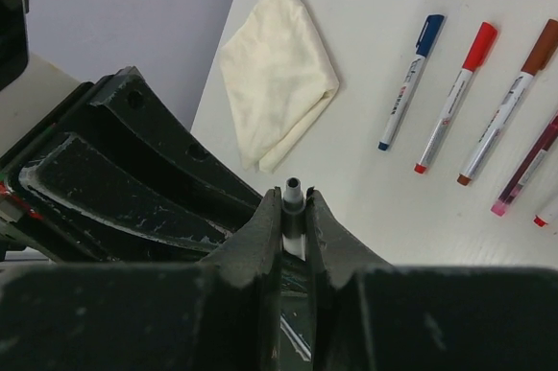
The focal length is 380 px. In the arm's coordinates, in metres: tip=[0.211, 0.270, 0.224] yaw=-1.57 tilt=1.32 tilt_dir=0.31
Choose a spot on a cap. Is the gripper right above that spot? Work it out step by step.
Cap: at (554, 31)
Where the gripper would land: (508, 225)
Error right in the picture ≈ 0.057 m
Error up in the picture ≈ 0.136 m
Picture right, in the arm's axes = (cos(yaw), sin(yaw)) = (cos(-1.57), sin(-1.57)) = (0.001, -1.000)
Picture up, in the arm's axes = (-sin(yaw), cos(yaw)) = (1.000, 0.001)
Move = error right · picture right + error up · picture up = 0.057 · (0.001, -1.000) + 0.136 · (1.000, 0.001) = (0.136, -0.057) m
Target = tip + move = (0.211, 0.270) + (0.136, -0.057) = (0.347, 0.213) m
Length of the move = √(0.136² + (-0.057)²) = 0.147 m
Lined up (within 0.02 m)? 0.147 ≥ 0.02, so no
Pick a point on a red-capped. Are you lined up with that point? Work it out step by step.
Red-capped: at (486, 35)
Where the gripper would land: (508, 225)
Error right in the picture ≈ 0.010 m (measured in the arm's xy plane; from this camera angle, the point appears left of the landing spot)
Error up in the picture ≈ 0.155 m
Picture right, in the arm's axes = (cos(yaw), sin(yaw)) = (cos(-1.57), sin(-1.57)) = (0.001, -1.000)
Picture up, in the arm's axes = (-sin(yaw), cos(yaw)) = (1.000, 0.001)
Move = error right · picture right + error up · picture up = 0.010 · (0.001, -1.000) + 0.155 · (1.000, 0.001) = (0.155, -0.010) m
Target = tip + move = (0.211, 0.270) + (0.155, -0.010) = (0.366, 0.260) m
Length of the move = √(0.155² + (-0.010)²) = 0.155 m
Lined up (within 0.02 m)? 0.155 ≥ 0.02, so no
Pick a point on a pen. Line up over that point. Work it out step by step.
Pen: at (432, 23)
Where the gripper would land: (508, 225)
Error right in the picture ≈ -0.035 m
Error up in the picture ≈ 0.190 m
Picture right, in the arm's axes = (cos(yaw), sin(yaw)) = (cos(-1.57), sin(-1.57)) = (0.001, -1.000)
Picture up, in the arm's axes = (-sin(yaw), cos(yaw)) = (1.000, 0.001)
Move = error right · picture right + error up · picture up = -0.035 · (0.001, -1.000) + 0.190 · (1.000, 0.001) = (0.190, 0.035) m
Target = tip + move = (0.211, 0.270) + (0.190, 0.035) = (0.401, 0.305) m
Length of the move = √(0.190² + 0.035²) = 0.193 m
Already lined up (within 0.02 m)? 0.193 ≥ 0.02, so no
